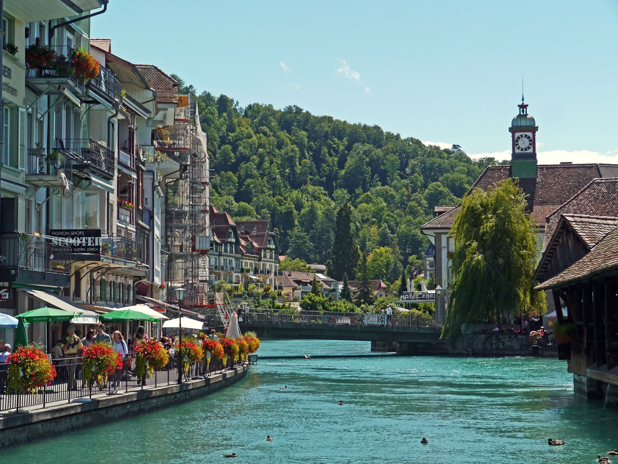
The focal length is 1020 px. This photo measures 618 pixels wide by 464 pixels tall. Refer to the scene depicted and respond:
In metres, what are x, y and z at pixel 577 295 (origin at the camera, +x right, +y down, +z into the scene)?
(8.85, 2.08, 33.47)

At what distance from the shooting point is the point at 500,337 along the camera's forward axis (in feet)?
223

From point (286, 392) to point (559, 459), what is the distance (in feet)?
64.5

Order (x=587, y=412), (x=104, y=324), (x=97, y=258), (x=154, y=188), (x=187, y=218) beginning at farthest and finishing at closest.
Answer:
1. (x=187, y=218)
2. (x=154, y=188)
3. (x=104, y=324)
4. (x=97, y=258)
5. (x=587, y=412)

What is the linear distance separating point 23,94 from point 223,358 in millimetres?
14321

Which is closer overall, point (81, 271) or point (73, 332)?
point (73, 332)

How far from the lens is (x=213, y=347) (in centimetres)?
3831

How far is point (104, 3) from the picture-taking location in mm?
37062

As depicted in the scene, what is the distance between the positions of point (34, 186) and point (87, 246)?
3126mm

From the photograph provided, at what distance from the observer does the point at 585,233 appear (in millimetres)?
34156

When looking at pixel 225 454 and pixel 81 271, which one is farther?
pixel 81 271

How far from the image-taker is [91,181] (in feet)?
128

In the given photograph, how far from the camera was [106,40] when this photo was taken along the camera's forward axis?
54.7m

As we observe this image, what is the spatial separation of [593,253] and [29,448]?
17837 mm

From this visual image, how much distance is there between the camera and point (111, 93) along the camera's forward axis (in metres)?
41.4

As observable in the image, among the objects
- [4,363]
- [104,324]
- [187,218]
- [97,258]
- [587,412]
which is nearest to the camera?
[4,363]

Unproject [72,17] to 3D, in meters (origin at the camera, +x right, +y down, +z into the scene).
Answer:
(-8.79, -7.97, 37.69)

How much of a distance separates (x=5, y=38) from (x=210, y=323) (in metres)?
43.4

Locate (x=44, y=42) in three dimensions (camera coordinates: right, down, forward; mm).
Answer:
(-9355, -6693, 35969)

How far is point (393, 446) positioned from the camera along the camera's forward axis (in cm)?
2436

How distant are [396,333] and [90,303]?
124 feet

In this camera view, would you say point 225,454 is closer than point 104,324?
Yes

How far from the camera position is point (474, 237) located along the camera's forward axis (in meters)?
68.4
